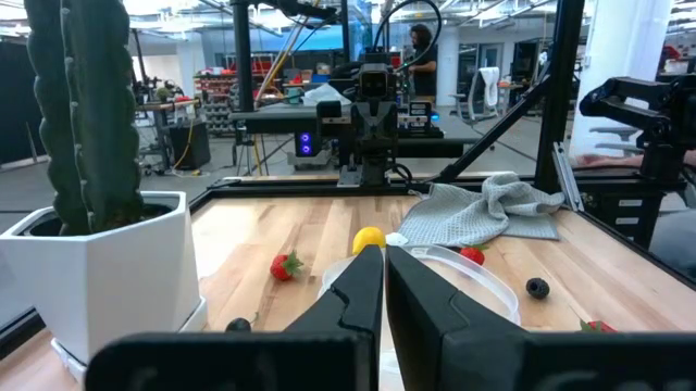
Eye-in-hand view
* **point column 165, row 281-to-point column 212, row 79 depth gap (m):** 4.3
* **distance between point column 212, row 79 and point column 94, row 267 (m):** 4.9
* **point column 204, row 93 distance from lens (m):** 4.7
* **depth diff point column 326, row 90 - point column 41, row 53 (m):** 1.1
* **depth at point column 94, row 267 (m):** 0.3
